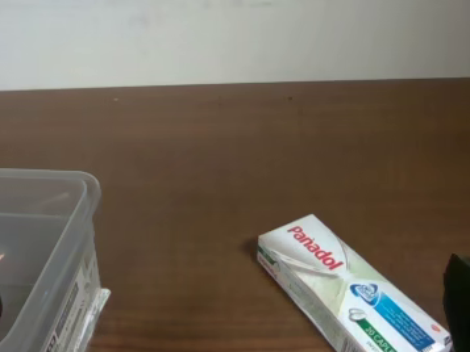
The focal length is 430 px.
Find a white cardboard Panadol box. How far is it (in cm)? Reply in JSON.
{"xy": [379, 330], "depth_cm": 23.7}
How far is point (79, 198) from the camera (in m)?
0.258
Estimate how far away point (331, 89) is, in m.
0.598
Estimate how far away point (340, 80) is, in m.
0.625
